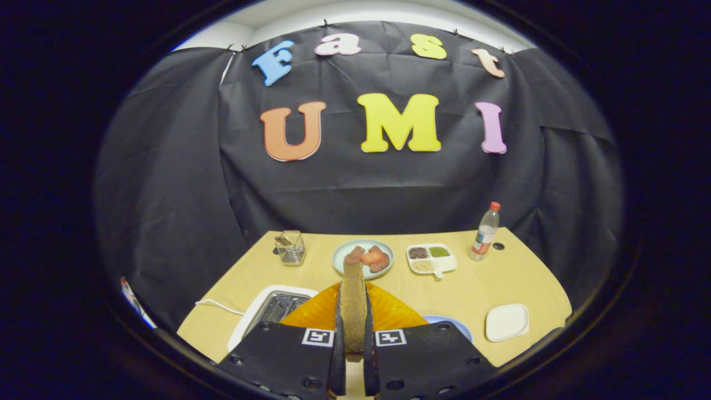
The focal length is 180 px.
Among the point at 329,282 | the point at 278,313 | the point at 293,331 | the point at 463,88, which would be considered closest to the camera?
the point at 293,331

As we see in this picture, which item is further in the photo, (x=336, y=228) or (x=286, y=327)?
(x=336, y=228)

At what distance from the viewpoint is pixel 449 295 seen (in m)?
0.379

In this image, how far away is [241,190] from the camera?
787 millimetres

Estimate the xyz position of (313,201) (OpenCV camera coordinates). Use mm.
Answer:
(-220, -13, 809)

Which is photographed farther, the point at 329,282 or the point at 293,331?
the point at 329,282

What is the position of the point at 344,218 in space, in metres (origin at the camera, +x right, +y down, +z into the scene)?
(-0.075, 0.076, 0.834)

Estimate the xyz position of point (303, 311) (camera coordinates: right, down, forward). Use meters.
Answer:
(-0.036, 0.076, 0.088)

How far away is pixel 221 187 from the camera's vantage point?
0.698 meters

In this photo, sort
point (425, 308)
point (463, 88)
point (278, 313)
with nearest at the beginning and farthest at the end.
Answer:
point (278, 313) → point (425, 308) → point (463, 88)

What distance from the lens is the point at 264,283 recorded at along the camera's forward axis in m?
0.444

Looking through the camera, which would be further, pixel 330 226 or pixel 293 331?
pixel 330 226

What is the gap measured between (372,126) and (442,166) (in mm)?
371

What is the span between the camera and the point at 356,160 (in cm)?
75.5

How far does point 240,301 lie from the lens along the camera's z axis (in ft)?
1.138

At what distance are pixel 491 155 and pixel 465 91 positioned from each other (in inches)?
15.36

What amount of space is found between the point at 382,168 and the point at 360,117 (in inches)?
10.97

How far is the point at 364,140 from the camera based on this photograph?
2.386 feet

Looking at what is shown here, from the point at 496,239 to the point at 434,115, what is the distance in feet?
2.243

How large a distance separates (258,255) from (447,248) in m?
0.706

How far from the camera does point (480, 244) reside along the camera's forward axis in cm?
48.0

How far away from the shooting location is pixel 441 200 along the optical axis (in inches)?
31.01

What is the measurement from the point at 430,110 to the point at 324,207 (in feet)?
2.331
